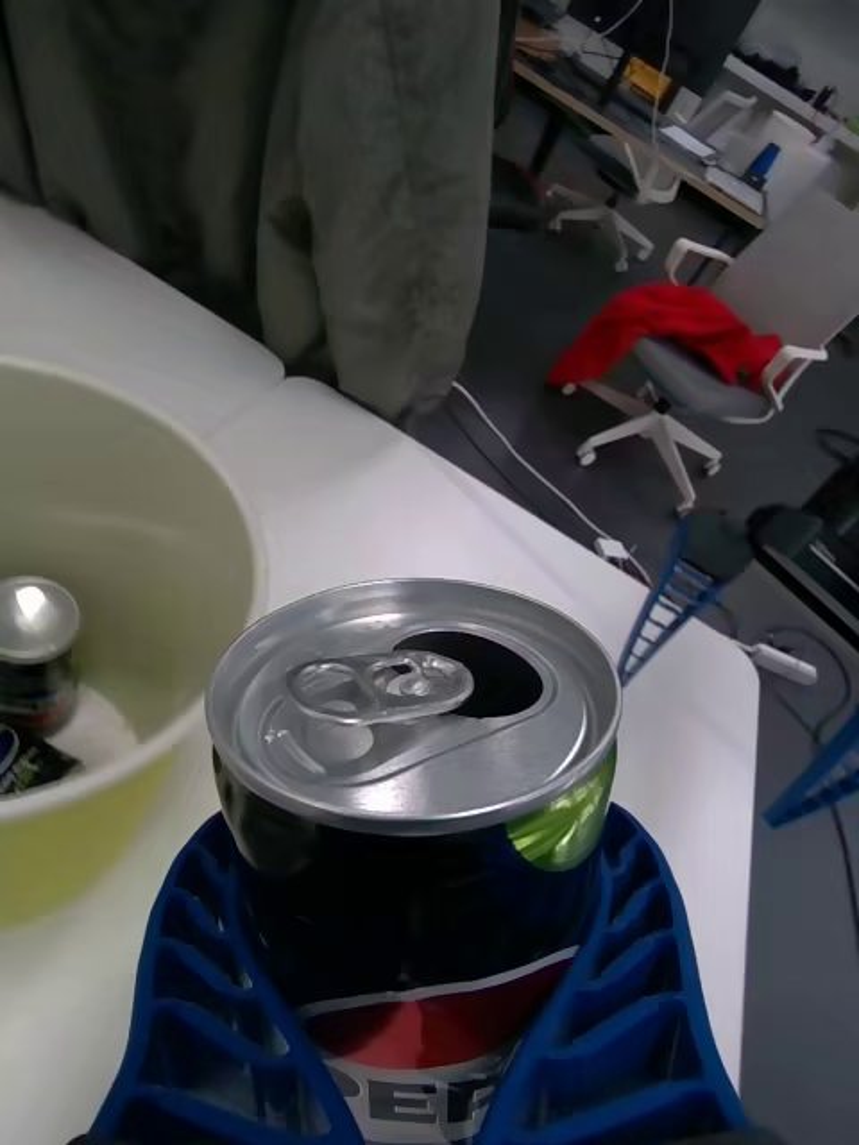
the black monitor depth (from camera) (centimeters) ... 262.1
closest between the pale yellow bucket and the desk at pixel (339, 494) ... pale yellow bucket
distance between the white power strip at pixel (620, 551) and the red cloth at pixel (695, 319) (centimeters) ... 75.2
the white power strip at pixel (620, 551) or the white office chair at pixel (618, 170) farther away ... white office chair
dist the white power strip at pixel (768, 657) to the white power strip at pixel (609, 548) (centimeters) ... 56.2
